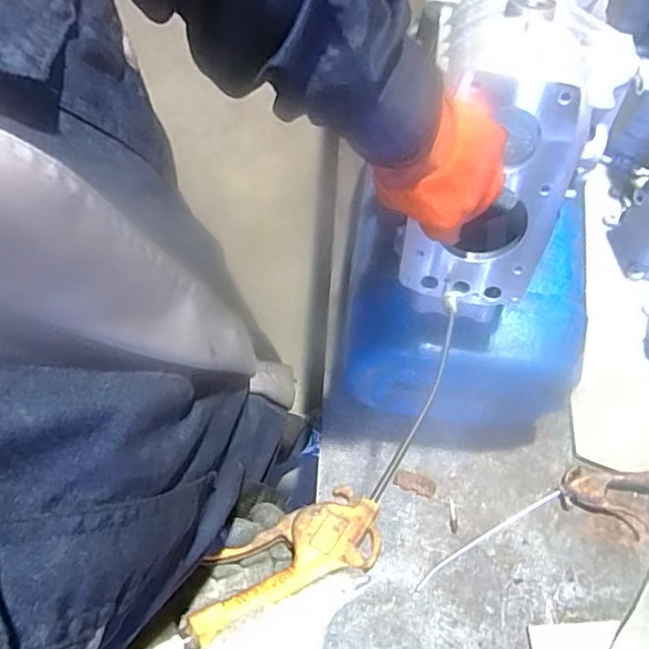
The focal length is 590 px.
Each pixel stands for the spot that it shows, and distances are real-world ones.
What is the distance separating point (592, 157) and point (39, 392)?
447 mm

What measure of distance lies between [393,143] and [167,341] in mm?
252

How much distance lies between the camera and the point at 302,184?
5.024 feet

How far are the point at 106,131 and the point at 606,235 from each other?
36.42 inches

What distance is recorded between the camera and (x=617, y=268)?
0.952 metres

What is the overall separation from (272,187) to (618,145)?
818 millimetres

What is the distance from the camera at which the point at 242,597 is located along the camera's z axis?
1.088 feet

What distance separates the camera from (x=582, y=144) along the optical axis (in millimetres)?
472

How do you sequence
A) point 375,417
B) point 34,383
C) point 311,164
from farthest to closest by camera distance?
1. point 311,164
2. point 375,417
3. point 34,383

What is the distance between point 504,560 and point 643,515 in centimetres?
20.2

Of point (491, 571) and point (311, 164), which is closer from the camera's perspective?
point (491, 571)

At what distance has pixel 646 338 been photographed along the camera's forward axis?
875 millimetres

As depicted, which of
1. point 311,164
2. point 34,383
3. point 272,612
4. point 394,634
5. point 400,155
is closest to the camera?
point 34,383

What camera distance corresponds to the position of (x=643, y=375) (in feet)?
2.894

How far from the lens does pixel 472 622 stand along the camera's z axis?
74.9 centimetres

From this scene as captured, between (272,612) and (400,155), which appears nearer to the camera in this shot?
(272,612)

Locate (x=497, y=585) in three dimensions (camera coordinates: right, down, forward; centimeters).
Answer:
(23.5, 35.5, 76.8)

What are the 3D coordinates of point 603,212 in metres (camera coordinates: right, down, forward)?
(0.453, -0.178, 0.977)

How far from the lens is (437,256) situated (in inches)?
22.30

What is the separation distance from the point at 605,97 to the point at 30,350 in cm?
43.7

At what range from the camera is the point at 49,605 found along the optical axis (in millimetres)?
179

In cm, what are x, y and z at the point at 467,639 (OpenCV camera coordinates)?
(18.9, 41.5, 73.9)

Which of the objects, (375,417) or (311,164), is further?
(311,164)
